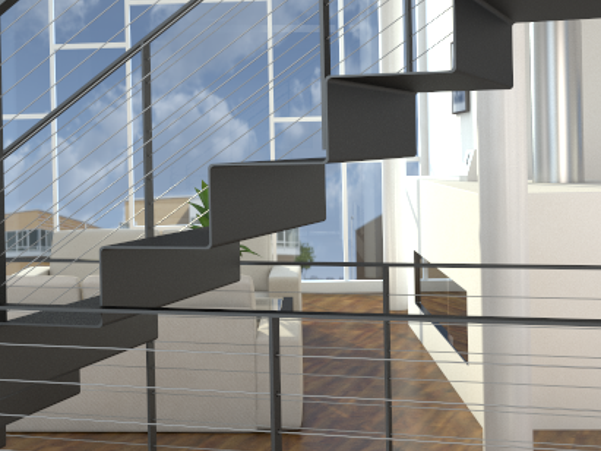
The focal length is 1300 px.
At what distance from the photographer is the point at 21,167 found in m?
9.14

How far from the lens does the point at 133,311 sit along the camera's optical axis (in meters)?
2.59

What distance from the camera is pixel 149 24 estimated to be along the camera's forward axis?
9093mm

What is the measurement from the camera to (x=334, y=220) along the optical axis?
30.2ft

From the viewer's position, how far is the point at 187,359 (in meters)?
4.70

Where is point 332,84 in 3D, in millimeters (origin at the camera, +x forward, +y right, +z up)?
(2562, 62, 278)

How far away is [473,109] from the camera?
6.95 metres

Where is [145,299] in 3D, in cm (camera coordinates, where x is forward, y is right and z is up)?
(290, -35, -17)

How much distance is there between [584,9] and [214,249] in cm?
108

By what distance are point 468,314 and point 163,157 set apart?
4.44 m

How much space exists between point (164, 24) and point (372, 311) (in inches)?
189

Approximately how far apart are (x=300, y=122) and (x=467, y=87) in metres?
6.05

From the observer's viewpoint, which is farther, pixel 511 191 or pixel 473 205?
pixel 473 205

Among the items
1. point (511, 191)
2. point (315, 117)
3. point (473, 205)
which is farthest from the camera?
point (315, 117)

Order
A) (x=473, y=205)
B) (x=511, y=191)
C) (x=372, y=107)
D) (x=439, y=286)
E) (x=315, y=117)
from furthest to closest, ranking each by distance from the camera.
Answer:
(x=315, y=117), (x=439, y=286), (x=473, y=205), (x=511, y=191), (x=372, y=107)

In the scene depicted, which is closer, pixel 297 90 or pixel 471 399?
pixel 471 399

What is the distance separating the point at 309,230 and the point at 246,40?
1.41 meters

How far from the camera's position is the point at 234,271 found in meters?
3.51

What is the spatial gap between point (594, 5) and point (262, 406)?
2248 mm

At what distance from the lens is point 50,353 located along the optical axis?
2.99 metres

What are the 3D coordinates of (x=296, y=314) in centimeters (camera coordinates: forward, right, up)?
(251, -1, -17)

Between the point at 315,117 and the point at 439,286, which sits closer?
the point at 439,286

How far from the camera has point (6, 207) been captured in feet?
30.0
